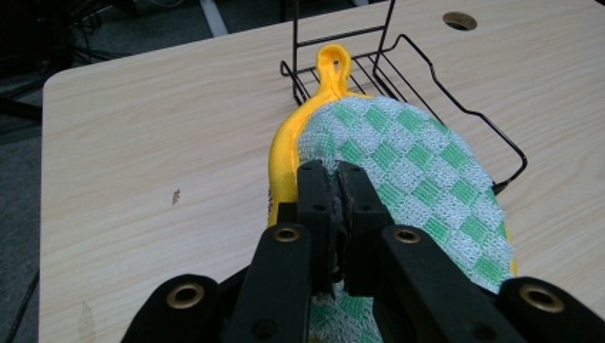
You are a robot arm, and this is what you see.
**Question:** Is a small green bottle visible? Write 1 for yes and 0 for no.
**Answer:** 0

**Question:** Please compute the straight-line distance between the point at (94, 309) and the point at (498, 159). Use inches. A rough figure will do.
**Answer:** about 15 inches

